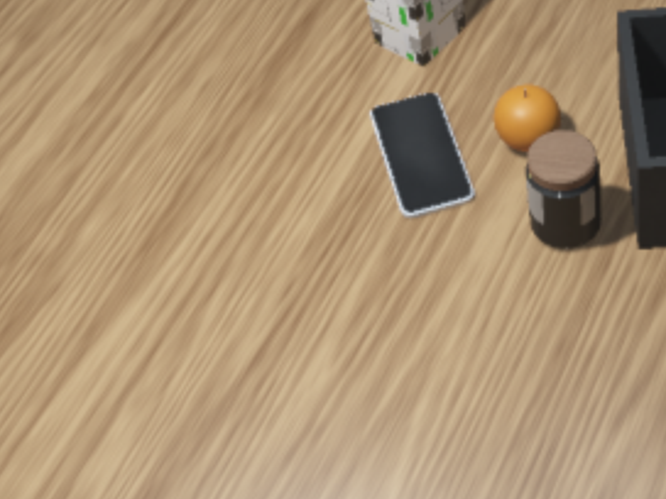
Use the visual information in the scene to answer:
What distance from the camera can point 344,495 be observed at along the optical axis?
122.2cm

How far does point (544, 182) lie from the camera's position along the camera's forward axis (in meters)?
1.27

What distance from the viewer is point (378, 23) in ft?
4.96

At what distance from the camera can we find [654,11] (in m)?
1.34

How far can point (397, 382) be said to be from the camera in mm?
1280

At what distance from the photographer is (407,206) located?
138.9cm
